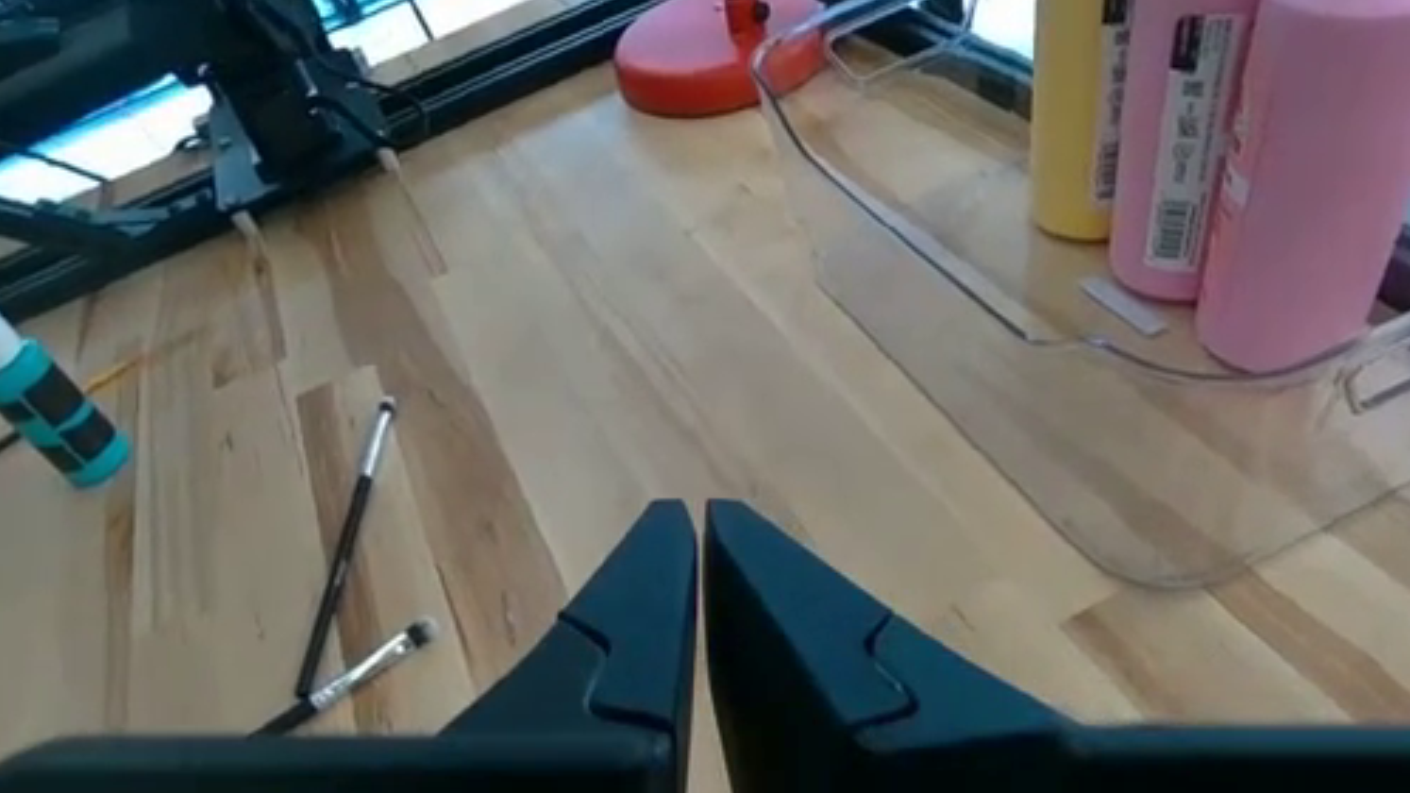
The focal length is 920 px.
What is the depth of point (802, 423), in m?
0.37
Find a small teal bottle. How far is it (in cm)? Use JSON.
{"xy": [21, 383], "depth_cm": 42.5}
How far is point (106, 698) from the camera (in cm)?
36.4
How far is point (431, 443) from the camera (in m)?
0.42
